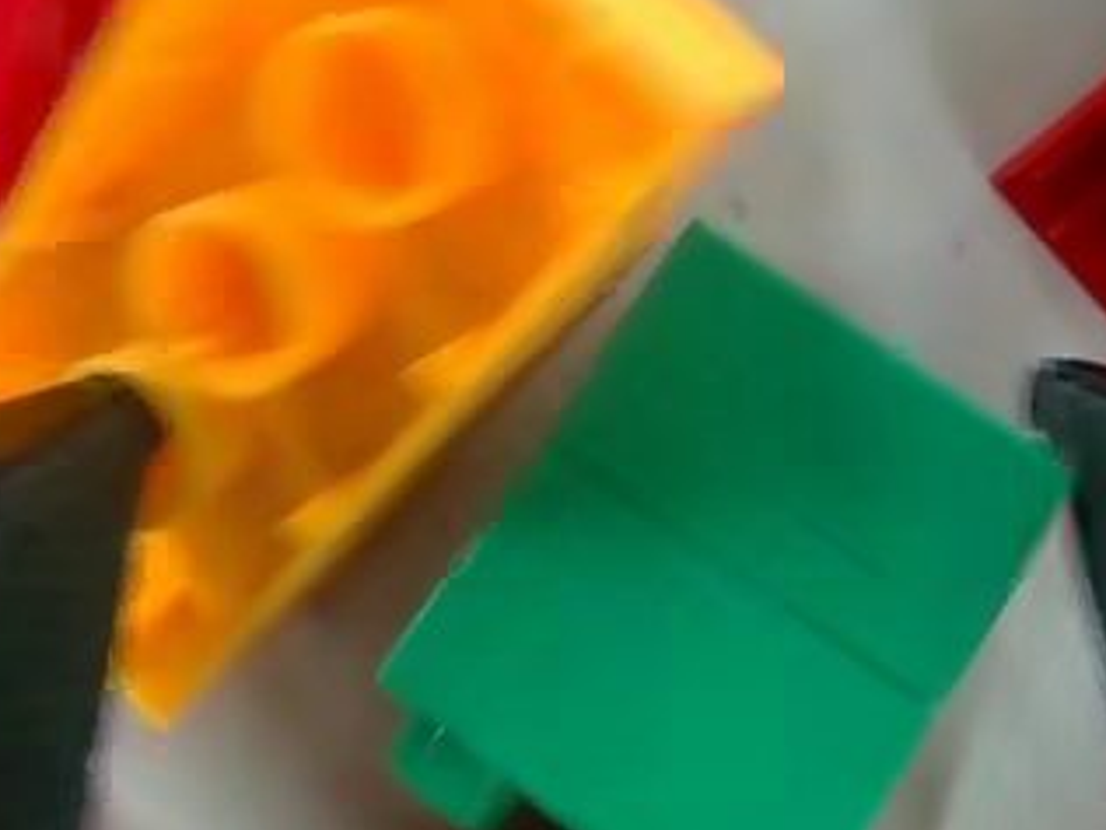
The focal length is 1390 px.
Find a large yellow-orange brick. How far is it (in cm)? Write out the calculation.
Pixel: (407, 89)
Edge pixels: (100, 44), (482, 404)
Size in pixels = sqrt((482 - 100)^2 + (404 - 44)^2) = 525 px
Physical size: about 3.5 cm
Distance = focal length * physical size / size in pixels = 1390 * 3.5 / 525 = 9.3 cm
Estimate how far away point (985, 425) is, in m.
0.097
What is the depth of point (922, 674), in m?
0.094
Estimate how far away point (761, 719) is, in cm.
9.3
